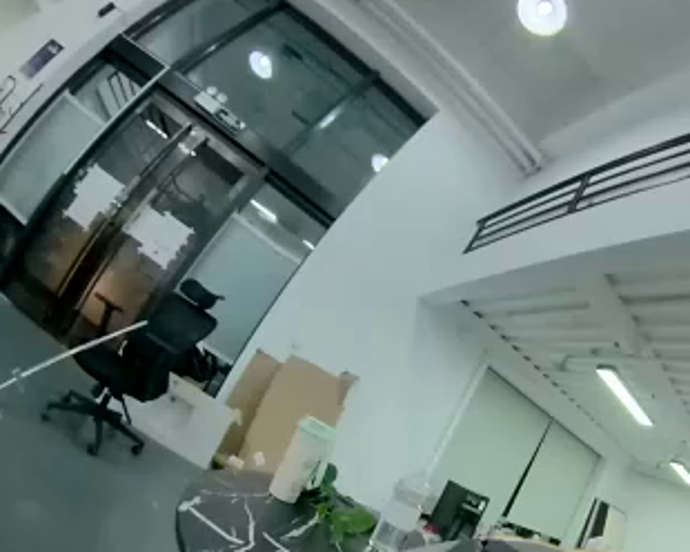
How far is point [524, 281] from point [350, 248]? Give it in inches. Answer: about 74.2 in
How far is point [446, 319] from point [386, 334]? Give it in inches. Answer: about 29.7 in
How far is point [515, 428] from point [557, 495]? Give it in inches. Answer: about 63.4 in
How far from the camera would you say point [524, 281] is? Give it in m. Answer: about 2.364 m
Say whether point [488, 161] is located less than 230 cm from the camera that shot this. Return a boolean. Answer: false
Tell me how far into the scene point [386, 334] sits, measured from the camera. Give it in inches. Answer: about 140.9 in
